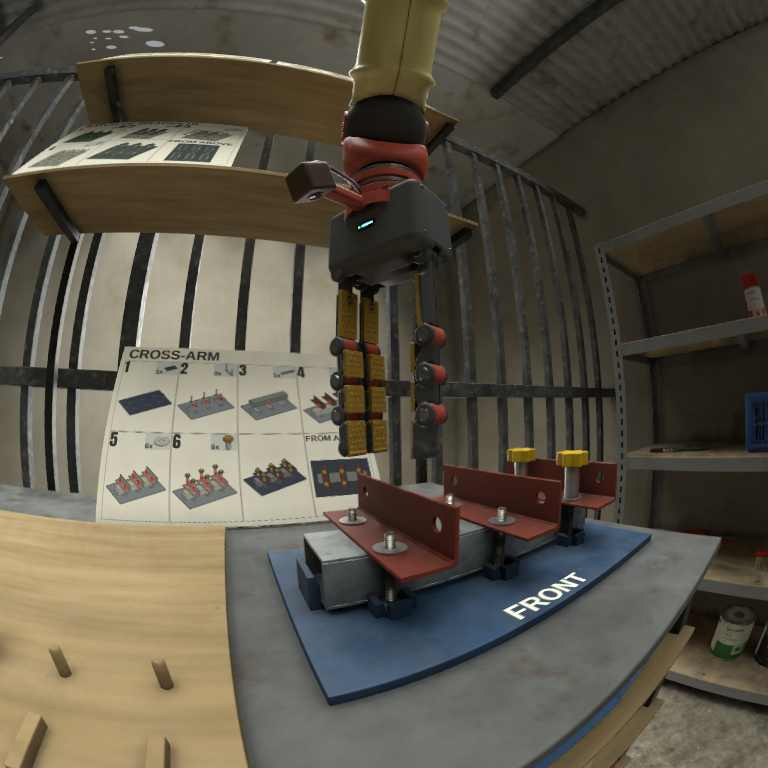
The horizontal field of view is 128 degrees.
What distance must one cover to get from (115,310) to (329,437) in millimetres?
1854

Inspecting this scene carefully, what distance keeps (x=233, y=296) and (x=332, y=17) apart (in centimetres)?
159.6

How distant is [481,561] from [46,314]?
2.419 m

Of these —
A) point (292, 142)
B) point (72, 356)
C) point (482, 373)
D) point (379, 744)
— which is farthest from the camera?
point (482, 373)

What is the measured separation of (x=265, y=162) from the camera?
74.5 cm

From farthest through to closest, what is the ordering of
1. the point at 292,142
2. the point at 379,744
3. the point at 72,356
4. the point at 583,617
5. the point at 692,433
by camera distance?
the point at 292,142 → the point at 692,433 → the point at 72,356 → the point at 583,617 → the point at 379,744

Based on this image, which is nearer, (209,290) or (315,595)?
(315,595)

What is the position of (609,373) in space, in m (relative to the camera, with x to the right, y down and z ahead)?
(1.057, -0.049, 1.367)

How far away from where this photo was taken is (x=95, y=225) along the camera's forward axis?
0.452 m

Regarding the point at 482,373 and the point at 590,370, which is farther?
the point at 482,373

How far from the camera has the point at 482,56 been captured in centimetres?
101.8

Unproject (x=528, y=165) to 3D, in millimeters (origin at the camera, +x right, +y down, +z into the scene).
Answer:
(920, -1391, 1740)

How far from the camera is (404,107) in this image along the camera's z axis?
0.764ft

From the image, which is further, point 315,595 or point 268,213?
point 268,213

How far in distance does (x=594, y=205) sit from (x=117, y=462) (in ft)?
6.695

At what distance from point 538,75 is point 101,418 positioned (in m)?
2.915

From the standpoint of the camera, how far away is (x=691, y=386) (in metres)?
0.986

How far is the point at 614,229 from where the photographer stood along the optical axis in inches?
50.49

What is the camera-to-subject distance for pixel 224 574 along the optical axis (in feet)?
0.786

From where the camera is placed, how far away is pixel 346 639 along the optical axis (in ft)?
0.557

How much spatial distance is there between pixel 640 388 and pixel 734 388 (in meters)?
0.451

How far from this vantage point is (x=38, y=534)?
8.23 inches

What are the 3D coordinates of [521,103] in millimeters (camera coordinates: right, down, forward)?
(734, -1497, 1292)
